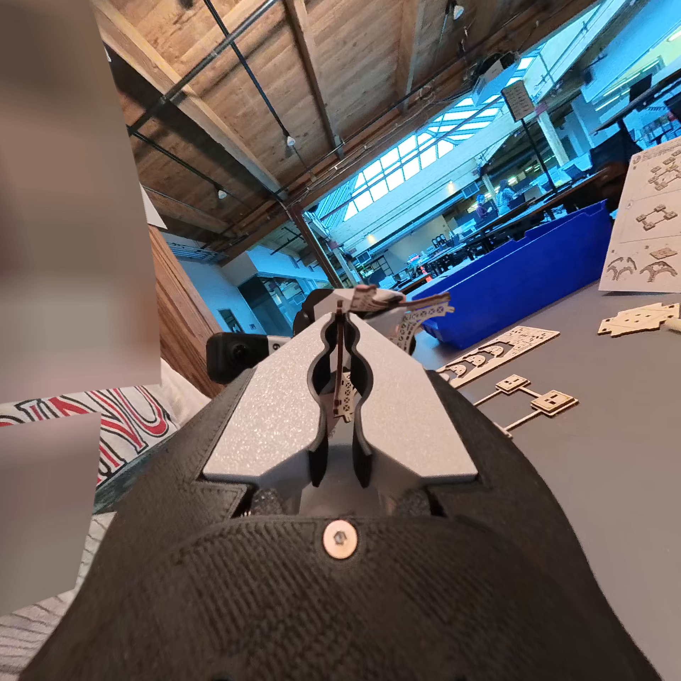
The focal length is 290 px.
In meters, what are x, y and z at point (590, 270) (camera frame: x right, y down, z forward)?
(0.381, -0.106, 0.435)

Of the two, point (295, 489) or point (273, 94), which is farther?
point (273, 94)

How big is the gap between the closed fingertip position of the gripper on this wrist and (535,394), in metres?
0.22

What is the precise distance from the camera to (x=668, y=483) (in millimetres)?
145

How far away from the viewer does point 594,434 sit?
0.636 ft

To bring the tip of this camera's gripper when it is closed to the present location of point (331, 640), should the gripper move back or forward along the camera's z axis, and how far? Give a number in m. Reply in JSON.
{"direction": "back", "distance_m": 0.113}

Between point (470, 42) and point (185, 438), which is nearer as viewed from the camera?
point (185, 438)

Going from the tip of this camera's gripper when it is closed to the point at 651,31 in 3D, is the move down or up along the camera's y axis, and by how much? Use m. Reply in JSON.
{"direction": "up", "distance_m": 4.704}

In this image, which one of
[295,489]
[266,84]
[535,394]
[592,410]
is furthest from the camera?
[266,84]

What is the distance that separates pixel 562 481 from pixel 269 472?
0.20 metres

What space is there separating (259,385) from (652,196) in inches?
18.91

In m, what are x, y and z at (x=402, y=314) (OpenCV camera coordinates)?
(0.037, -0.016, 0.168)

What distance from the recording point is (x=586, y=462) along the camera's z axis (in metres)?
0.18

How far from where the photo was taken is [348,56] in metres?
3.40

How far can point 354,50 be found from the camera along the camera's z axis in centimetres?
336.4

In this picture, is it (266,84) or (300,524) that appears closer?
(300,524)

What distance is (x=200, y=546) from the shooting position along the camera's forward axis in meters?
0.05

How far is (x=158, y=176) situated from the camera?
3463 millimetres

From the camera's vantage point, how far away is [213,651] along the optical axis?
38 millimetres

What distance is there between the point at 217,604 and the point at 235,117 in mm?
4353

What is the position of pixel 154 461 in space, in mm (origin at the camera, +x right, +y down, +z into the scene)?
(-43, 28, 67)

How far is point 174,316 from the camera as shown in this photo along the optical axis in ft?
2.89

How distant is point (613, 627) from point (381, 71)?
5.41 m

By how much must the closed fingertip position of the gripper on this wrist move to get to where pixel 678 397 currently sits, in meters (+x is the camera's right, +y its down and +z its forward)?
(0.219, 0.052, 0.033)

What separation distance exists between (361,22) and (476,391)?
4445 millimetres

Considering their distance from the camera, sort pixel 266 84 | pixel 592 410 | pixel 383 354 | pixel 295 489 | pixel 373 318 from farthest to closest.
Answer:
pixel 266 84, pixel 592 410, pixel 373 318, pixel 383 354, pixel 295 489

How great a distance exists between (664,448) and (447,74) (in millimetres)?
6230
